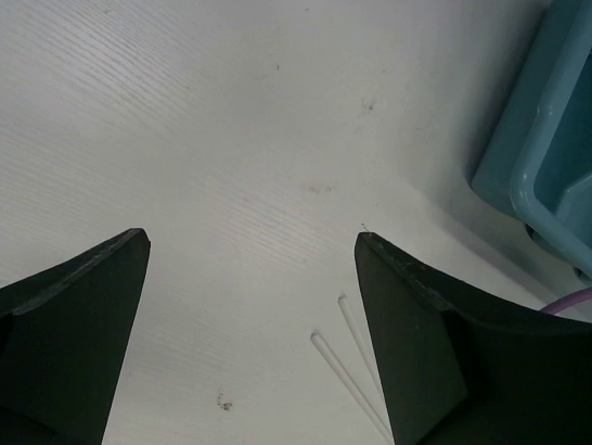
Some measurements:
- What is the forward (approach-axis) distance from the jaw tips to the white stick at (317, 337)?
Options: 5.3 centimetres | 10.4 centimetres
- 5.3 centimetres
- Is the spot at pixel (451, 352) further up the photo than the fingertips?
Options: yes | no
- no
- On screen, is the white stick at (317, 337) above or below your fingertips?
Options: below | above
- below
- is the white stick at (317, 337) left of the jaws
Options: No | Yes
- No
